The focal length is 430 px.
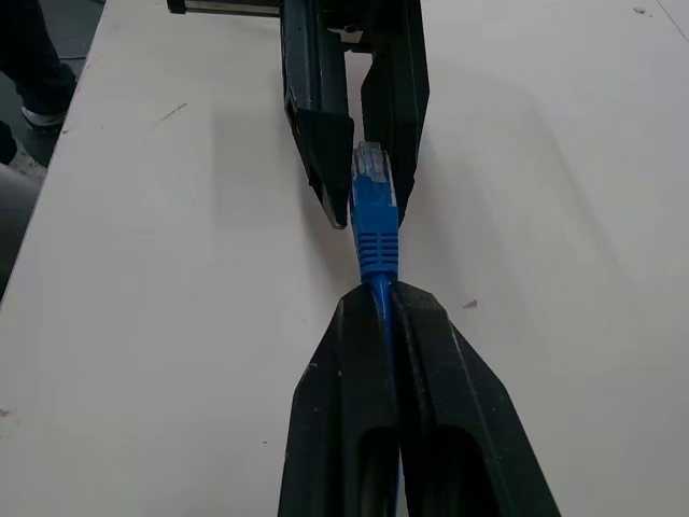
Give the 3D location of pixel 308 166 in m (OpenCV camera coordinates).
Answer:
(-0.009, -0.026, 0.121)

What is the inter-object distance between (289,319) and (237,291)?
0.070ft

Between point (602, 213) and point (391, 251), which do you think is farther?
point (602, 213)

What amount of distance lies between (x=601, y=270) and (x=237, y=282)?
6.08 inches

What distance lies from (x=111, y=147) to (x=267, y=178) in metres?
0.067

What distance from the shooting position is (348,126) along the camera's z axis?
0.379 ft

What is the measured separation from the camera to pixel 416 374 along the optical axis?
0.222 ft

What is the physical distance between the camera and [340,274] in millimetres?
162

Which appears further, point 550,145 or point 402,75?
point 550,145

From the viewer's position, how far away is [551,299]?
0.173m

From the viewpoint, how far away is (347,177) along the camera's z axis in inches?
4.65

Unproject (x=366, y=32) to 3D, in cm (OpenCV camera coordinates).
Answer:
(0.8, -7.1, 13.3)

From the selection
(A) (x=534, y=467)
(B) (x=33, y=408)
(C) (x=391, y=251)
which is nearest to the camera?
(A) (x=534, y=467)

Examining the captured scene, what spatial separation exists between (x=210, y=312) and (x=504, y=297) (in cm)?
11.2

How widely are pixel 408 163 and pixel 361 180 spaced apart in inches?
0.75

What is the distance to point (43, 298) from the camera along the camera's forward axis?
0.144 m

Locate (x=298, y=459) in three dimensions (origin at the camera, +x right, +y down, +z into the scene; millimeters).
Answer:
(-6, 27, 57)

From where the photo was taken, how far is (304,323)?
0.150m

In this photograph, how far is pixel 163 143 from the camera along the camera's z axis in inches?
7.15

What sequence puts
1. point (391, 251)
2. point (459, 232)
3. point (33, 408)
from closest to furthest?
point (391, 251)
point (33, 408)
point (459, 232)

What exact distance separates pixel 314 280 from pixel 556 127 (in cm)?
16.2

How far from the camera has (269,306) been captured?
15.2 cm

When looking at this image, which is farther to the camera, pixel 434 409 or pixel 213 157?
pixel 213 157
